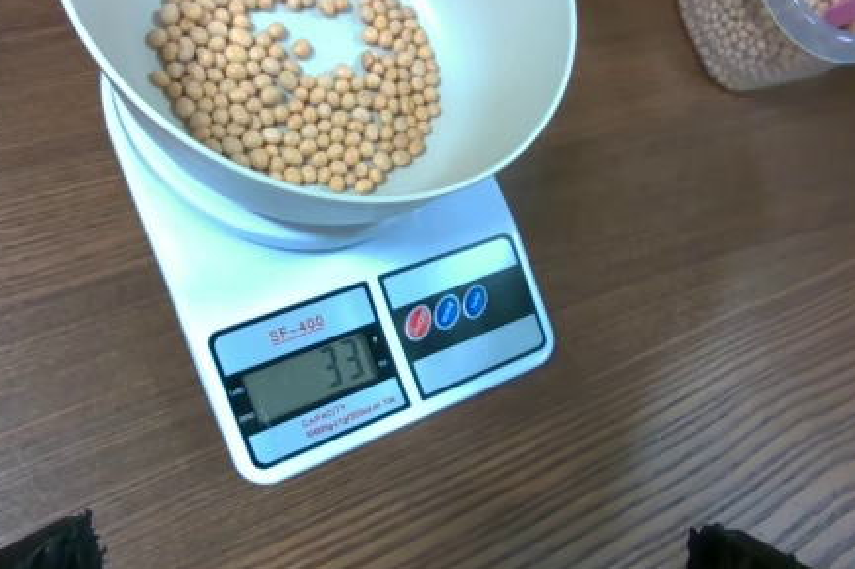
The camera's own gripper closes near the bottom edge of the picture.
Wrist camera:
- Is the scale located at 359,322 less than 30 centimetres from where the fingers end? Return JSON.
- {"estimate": true}
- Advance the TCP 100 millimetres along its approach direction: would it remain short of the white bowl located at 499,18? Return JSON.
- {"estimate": true}
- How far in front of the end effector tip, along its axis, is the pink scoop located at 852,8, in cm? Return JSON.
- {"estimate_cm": 29.9}
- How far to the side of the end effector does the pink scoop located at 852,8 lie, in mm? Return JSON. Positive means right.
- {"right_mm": 229}
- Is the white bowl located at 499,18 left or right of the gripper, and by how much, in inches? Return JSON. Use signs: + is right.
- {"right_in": 1.4}
